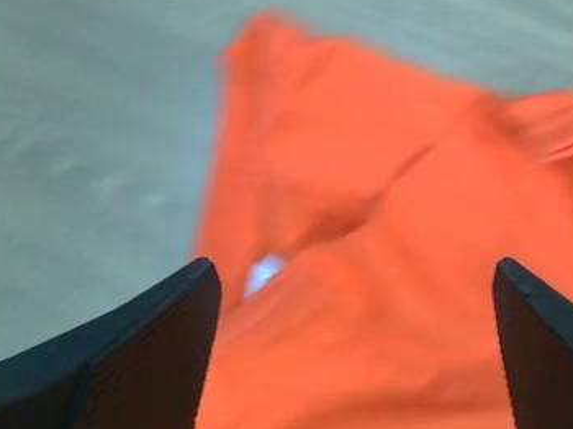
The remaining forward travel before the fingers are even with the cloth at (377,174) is 11.0 cm.
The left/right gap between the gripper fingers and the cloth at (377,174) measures 0.6 cm to the right.
